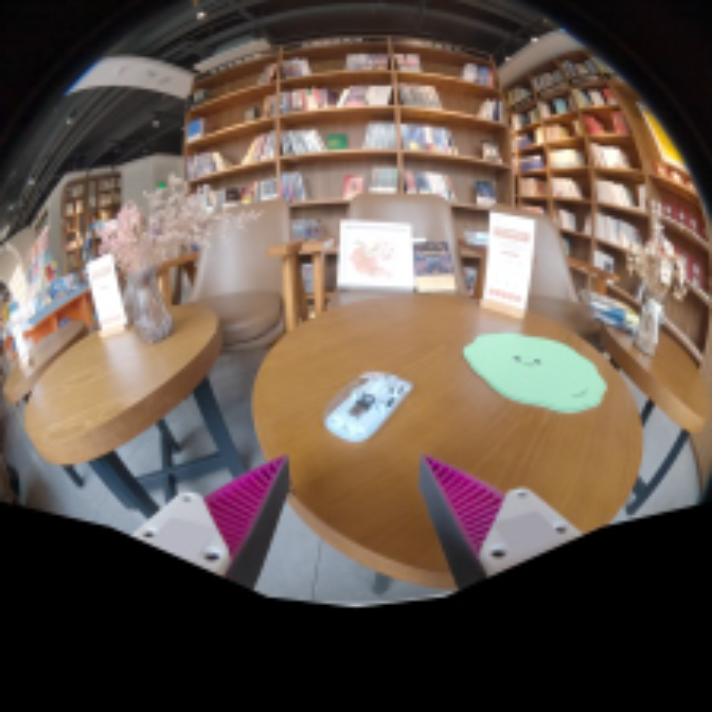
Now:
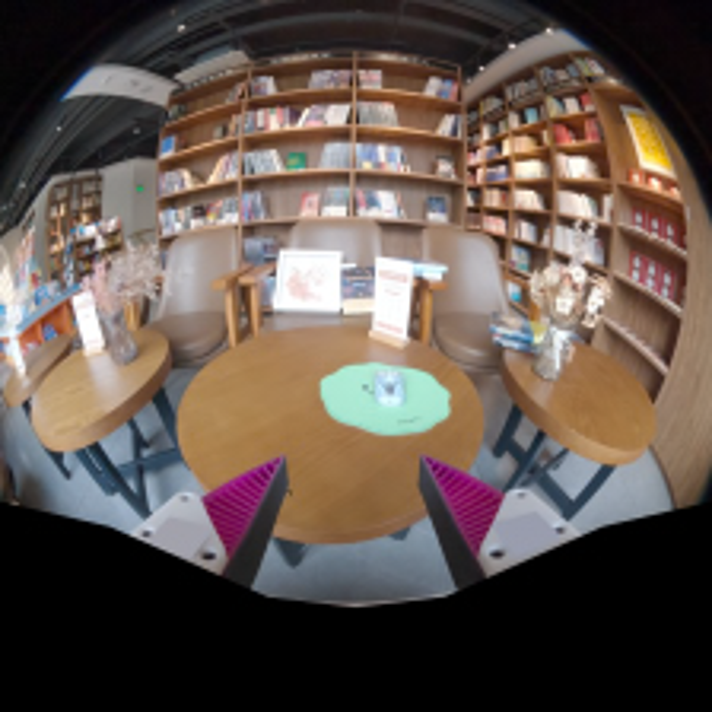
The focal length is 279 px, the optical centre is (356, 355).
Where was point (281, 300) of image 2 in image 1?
[346, 275]
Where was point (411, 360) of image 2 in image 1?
[537, 331]
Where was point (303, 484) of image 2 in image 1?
hidden
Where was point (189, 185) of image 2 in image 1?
[220, 168]
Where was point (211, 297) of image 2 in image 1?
[258, 275]
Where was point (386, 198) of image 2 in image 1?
[435, 180]
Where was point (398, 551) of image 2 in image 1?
hidden
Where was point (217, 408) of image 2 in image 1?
[324, 392]
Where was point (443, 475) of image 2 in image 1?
on the gripper
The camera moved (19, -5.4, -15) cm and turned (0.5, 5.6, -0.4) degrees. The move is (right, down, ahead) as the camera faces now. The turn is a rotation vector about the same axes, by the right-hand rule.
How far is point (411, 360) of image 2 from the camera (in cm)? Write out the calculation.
In image 1: (537, 331)
Lens distortion: too large to triangulate
Depth by eye ≈ 65.6 cm
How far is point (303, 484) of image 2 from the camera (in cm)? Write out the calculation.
In image 1: hidden, so can't triangulate
Depth by eye ≈ 34.5 cm
